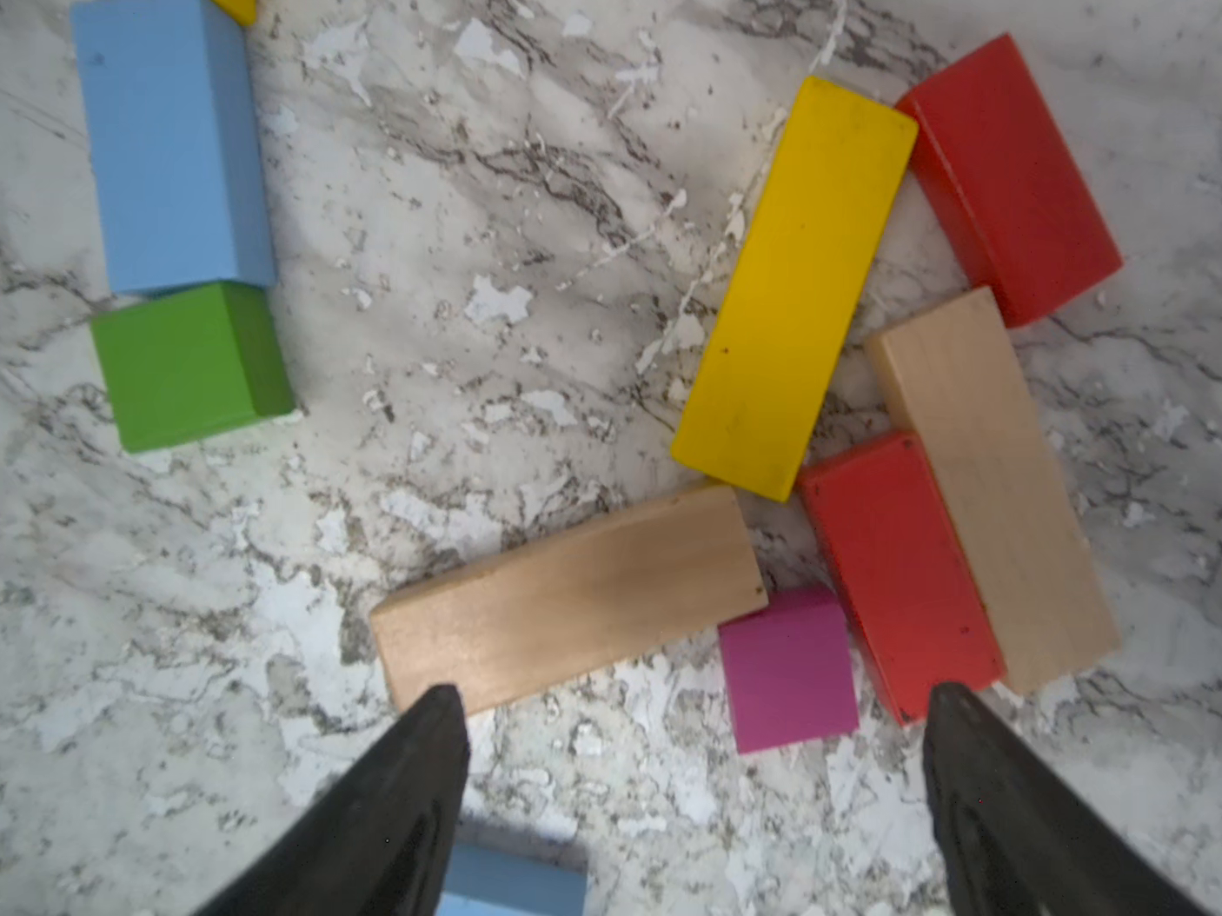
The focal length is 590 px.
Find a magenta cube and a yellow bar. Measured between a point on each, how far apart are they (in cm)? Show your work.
Magenta cube: pixel (788, 642), depth ≈ 13.9 cm
Yellow bar: pixel (846, 146), depth ≈ 13.8 cm
Gap across the image ≈ 11.0 cm
Depth gap = 13.9 - 13.8 = 0.1 cm
Distance = √(gap across the image² + depth gap²) = √(11.0² + 0.1²) = 11.0 cm
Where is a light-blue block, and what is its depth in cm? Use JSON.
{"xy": [162, 49], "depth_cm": 13.0}
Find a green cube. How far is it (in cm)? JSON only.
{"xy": [191, 353], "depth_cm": 13.1}
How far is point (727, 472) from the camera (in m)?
0.138
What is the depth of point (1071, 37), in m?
0.156
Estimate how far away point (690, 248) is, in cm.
15.2
